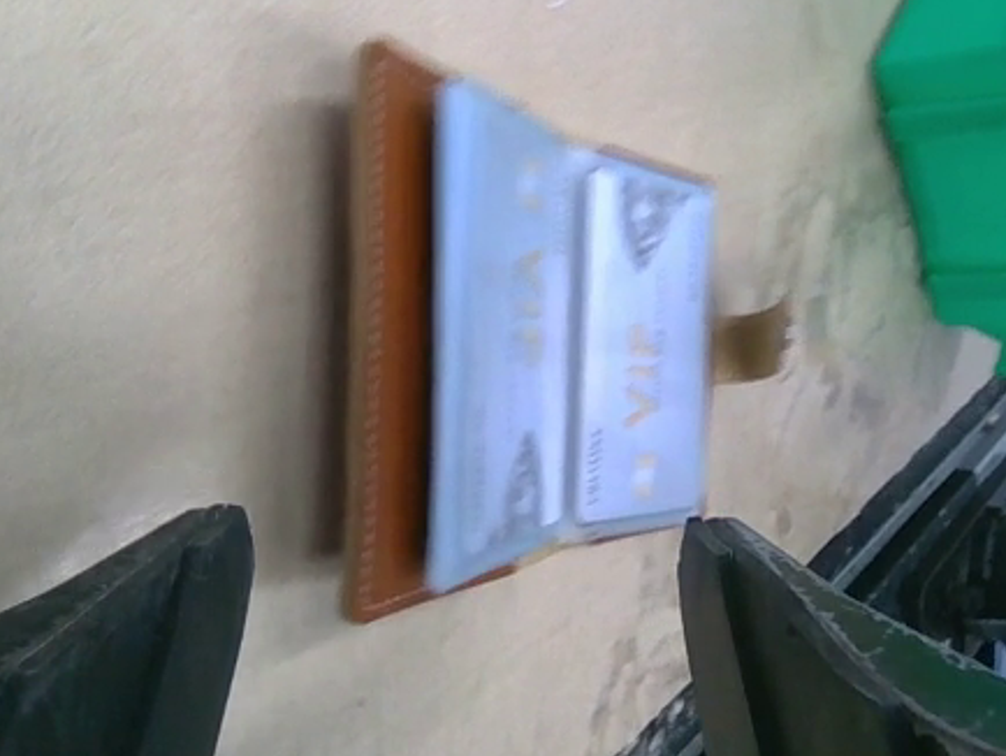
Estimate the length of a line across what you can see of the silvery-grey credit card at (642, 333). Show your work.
Physical span ≈ 9.4 cm
Opposite edges: (636, 529), (648, 167)
Span in the image = √((648 - 636)² + (529 - 167)²) = 362 px
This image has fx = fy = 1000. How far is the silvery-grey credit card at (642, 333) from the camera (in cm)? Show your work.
Depth = focal length · physical span / span in the image = 1000 · 9.4 / 362 = 26.0 cm
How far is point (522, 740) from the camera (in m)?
0.248
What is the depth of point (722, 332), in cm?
30.9
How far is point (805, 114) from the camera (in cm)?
36.8
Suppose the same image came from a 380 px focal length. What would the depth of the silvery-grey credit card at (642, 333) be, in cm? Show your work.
Depth = focal length · physical span / span in the image = 380 · 9.4 / 362 = 9.9 cm
